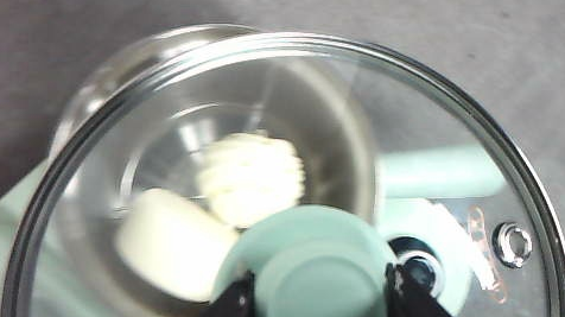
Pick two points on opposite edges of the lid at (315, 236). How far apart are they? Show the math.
True size: about 14.9 cm
Edge pixels: (18, 236), (560, 236)
Size in pixels = 560 - 18 = 542 px
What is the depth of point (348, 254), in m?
0.11
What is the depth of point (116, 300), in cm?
24.5
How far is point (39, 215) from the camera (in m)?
0.14
